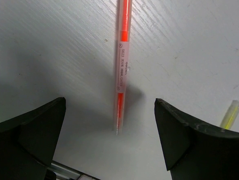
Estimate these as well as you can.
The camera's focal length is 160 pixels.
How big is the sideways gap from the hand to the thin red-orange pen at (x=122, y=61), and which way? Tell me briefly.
Should be 0.012 m to the right.
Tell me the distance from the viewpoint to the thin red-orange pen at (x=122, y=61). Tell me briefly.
0.143 m, roughly.
